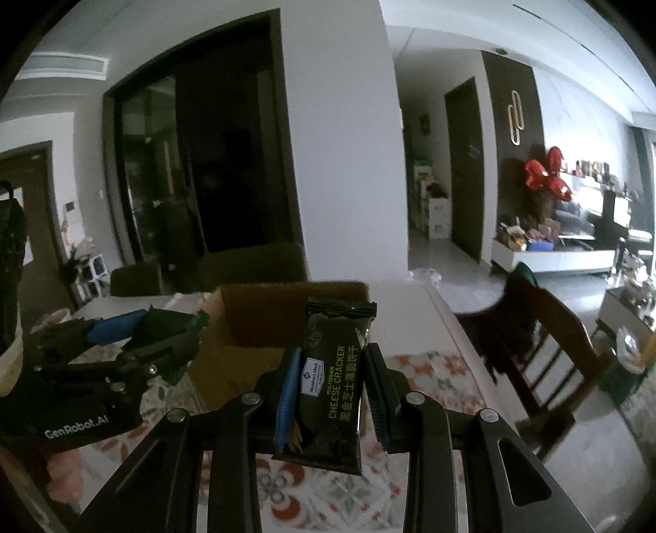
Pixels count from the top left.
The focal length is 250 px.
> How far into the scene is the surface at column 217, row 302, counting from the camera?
That's 0.363 meters.
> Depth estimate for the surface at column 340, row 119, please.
Close to 1.123 meters.
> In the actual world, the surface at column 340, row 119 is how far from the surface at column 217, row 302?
Estimated: 1.184 meters.
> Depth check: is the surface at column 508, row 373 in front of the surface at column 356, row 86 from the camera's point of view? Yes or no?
Yes.
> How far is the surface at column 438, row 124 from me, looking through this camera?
The camera is 2.868 meters from the surface at column 438, row 124.
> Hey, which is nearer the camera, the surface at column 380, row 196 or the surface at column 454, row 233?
Pretty sure it's the surface at column 380, row 196.
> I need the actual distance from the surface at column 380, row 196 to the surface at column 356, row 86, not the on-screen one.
Roughly 0.641 meters.
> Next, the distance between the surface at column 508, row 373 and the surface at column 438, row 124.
The distance is about 3.627 meters.
